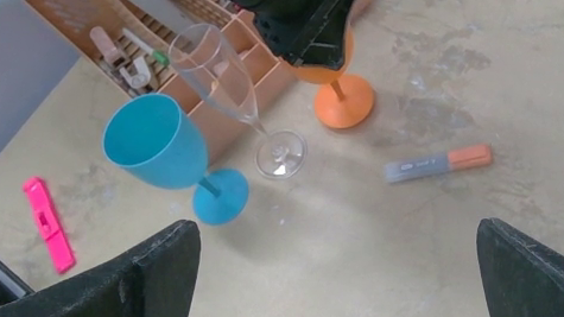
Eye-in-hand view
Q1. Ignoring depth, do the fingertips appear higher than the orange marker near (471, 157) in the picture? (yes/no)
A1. No.

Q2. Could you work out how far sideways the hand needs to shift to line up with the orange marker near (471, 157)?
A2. It comes to 14.0 cm right.

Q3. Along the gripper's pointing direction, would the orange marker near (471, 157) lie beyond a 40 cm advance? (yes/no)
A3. No.

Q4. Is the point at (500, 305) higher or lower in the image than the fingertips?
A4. In the image, the point at (500, 305) appears lower than the fingertips.

